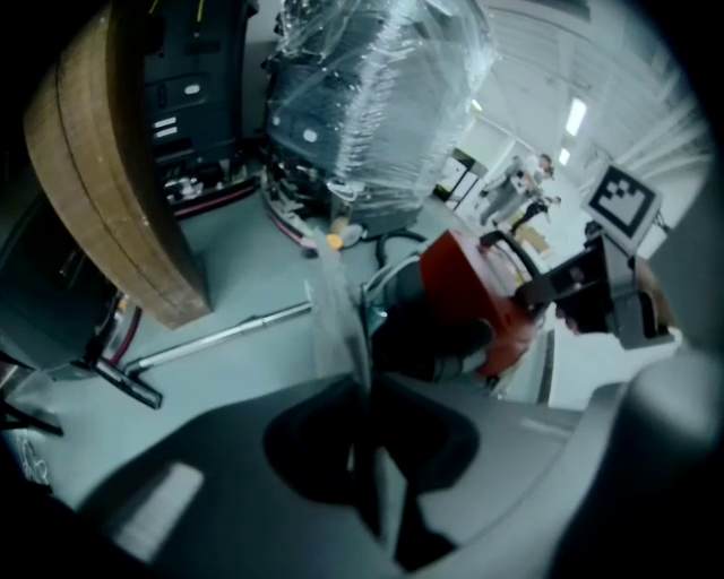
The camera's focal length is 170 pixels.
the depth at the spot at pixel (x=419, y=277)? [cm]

21.3 cm

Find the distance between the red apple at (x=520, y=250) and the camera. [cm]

Red apple not found

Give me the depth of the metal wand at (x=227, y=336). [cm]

38.9 cm

